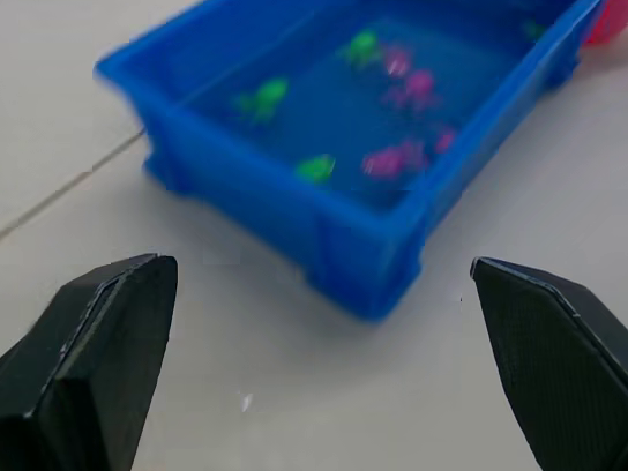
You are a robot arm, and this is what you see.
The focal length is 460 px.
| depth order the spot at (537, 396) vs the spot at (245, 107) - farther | the spot at (245, 107) |
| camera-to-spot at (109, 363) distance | 2.5 inches |
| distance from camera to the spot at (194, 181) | 10.7 inches |
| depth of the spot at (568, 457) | 2.6 inches |
